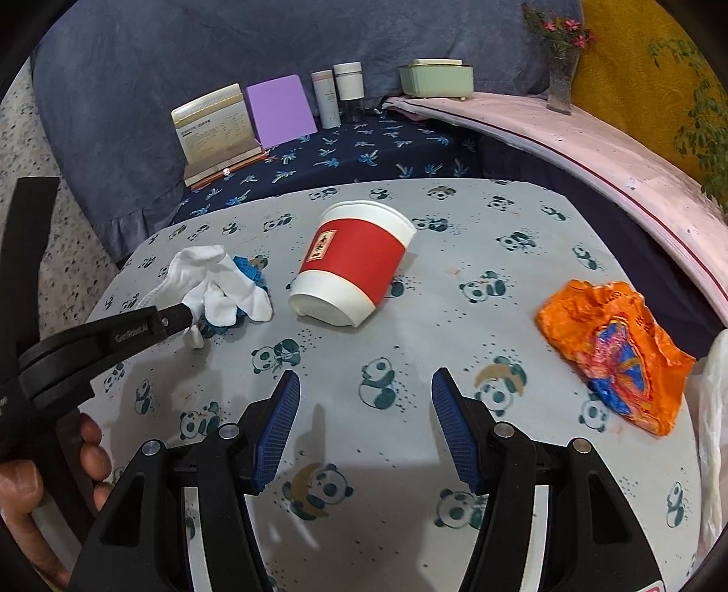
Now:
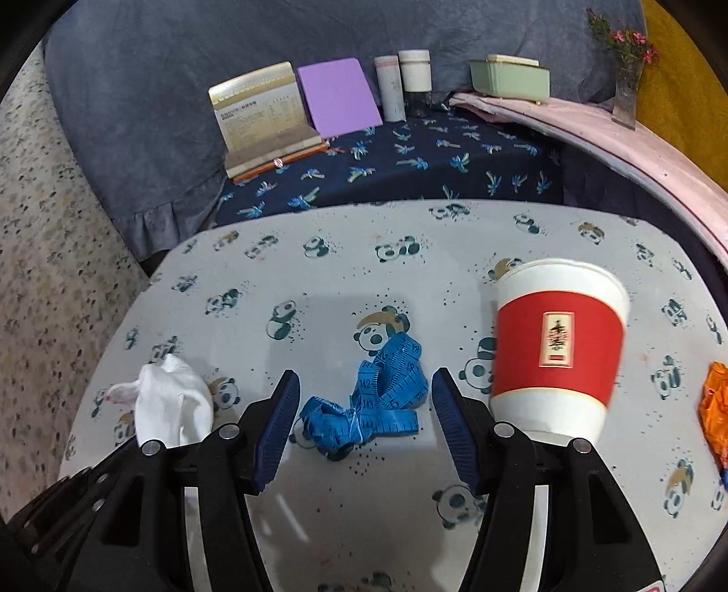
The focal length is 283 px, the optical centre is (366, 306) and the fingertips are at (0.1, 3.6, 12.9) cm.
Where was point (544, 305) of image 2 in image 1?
[323, 229]
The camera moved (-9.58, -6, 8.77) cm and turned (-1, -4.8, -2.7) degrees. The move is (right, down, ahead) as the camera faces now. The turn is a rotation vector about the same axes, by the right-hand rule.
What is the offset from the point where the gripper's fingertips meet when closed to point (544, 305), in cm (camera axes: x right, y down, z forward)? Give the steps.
In image 1: (323, 229)
Lens distortion: too large to triangulate
Depth ≈ 11.4 cm
Right of the camera ≈ 8.4 cm
Down from the camera ≈ -0.1 cm
From the fingertips = (right, down, depth) − fingertips = (8.4, -0.1, 11.4) − (0.1, 3.6, 12.9) = (8.3, -3.7, -1.5) cm
Between the fingers? no
